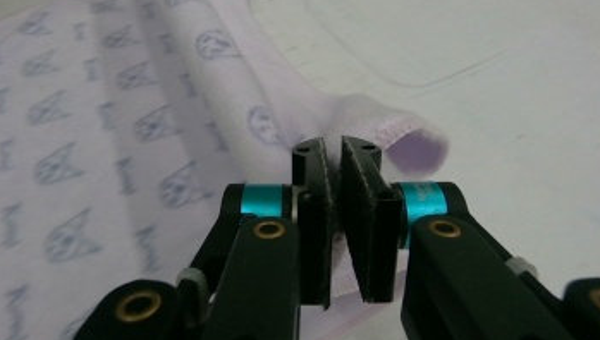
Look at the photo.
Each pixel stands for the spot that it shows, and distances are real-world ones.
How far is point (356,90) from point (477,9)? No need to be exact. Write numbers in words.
one hundred thirty millimetres
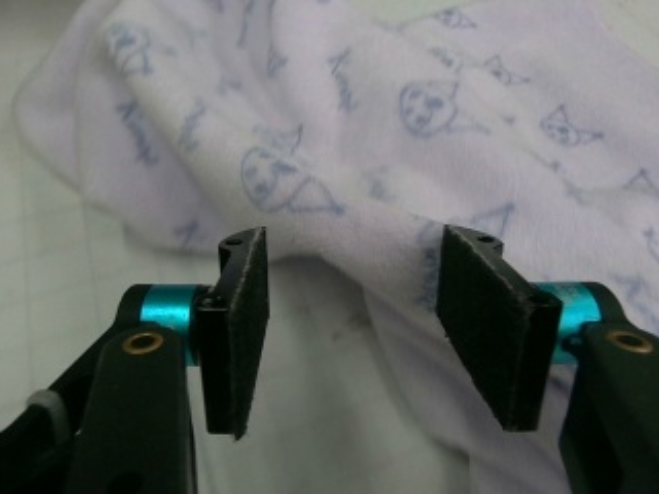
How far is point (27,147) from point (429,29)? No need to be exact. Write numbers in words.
two hundred thirty-one millimetres
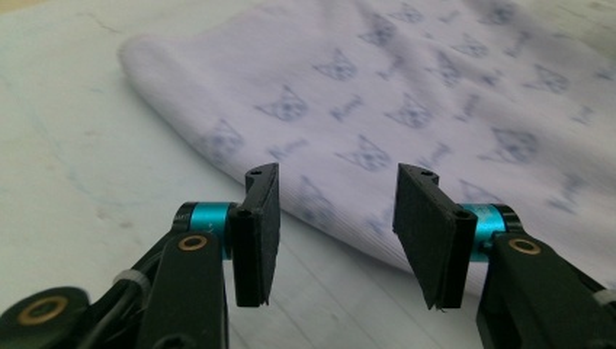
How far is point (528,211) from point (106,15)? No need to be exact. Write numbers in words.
three hundred thirteen millimetres
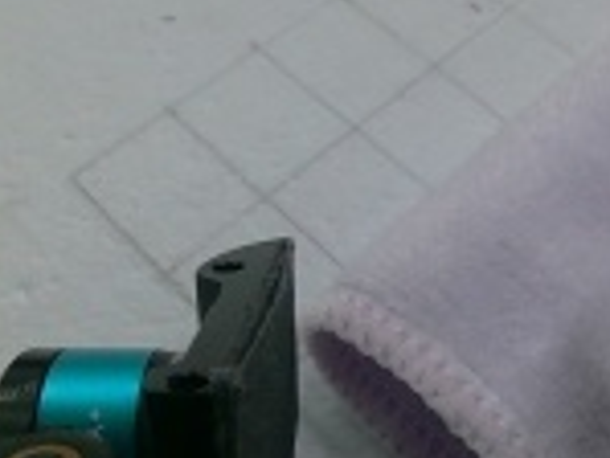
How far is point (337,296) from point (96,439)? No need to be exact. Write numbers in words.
thirty-six millimetres
